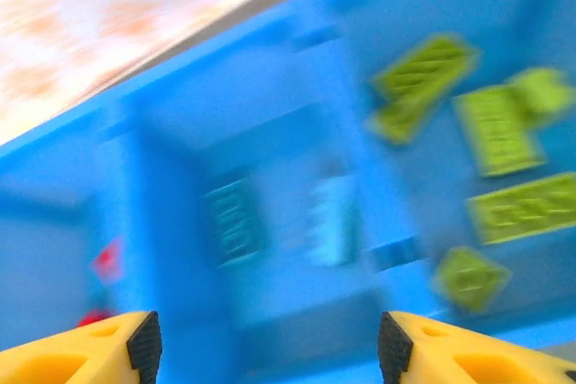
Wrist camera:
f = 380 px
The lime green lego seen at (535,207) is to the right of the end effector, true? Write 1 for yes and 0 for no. 1
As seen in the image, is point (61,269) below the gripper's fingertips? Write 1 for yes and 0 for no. 0.
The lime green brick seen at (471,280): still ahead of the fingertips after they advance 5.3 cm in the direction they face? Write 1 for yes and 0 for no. 1
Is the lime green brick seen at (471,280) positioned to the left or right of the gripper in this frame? Right.
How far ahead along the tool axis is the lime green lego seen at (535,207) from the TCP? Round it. 14 cm.
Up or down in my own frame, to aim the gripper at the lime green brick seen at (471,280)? Down.
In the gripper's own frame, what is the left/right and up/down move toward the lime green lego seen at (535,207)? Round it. Right by 17 cm / down by 5 cm.
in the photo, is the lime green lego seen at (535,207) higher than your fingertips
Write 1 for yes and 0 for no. 1.
